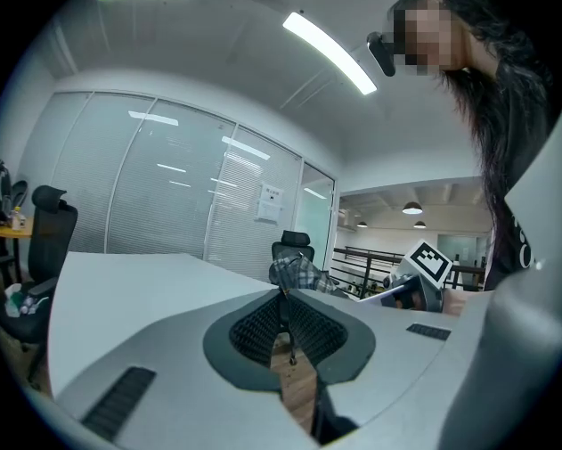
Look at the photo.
Input: Is the spot at (218, 161) nearer than 2 m to the camera or not? Return a boolean.
Output: True
Input: Is the spot at (332, 155) nearer than 5 m to the camera or not? Return a boolean.
Output: True
Input: Is the spot at (226, 189) nearer than 0.8 m to the camera or not? Return a boolean.
Output: False
Input: Is the spot at (362, 215) nearer than 12 m to the camera or not? Return a boolean.
Output: True
Input: Is the spot at (305, 225) nearer than 1 m to the camera or not? Return a boolean.
Output: False
Input: Is the spot at (289, 111) nearer than 0.8 m to the camera or not? Return a boolean.
Output: False
